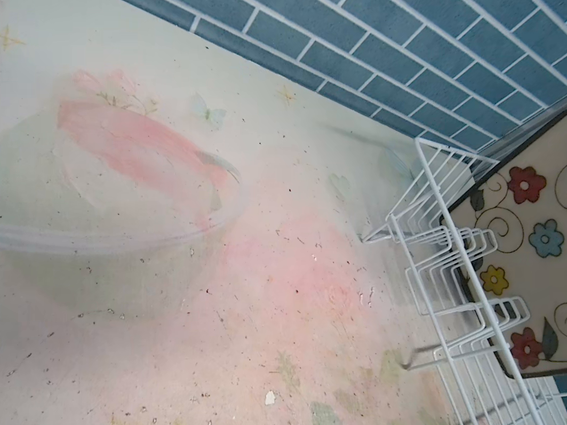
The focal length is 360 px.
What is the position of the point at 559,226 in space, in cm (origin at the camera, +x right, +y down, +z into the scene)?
(27.3, 1.8, 41.6)

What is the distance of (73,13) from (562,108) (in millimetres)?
787

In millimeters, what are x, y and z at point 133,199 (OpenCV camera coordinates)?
(-133, -10, 300)

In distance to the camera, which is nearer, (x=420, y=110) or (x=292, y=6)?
(x=292, y=6)

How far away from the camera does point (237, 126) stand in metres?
0.430

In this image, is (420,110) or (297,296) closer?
(297,296)

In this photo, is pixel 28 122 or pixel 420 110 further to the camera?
pixel 420 110

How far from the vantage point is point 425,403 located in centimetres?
40.6

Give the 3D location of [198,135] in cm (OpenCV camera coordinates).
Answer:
(-9.4, -7.4, 38.5)

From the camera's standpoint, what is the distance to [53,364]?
0.674 feet

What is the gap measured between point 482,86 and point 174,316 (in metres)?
0.632

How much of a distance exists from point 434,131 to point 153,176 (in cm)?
59.2

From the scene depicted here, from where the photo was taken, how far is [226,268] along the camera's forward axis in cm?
32.7

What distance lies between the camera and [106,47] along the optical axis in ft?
1.195

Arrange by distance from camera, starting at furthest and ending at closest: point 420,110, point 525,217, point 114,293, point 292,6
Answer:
point 420,110, point 292,6, point 525,217, point 114,293

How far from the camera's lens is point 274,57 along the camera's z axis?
21.61 inches

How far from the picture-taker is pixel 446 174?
718mm

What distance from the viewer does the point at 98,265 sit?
0.835 ft

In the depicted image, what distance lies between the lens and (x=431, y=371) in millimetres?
435

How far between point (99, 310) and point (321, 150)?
1.170 feet

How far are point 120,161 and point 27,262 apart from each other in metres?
0.118

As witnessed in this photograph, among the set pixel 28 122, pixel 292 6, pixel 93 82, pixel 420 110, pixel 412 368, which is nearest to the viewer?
pixel 28 122

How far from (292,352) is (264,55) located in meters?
0.394
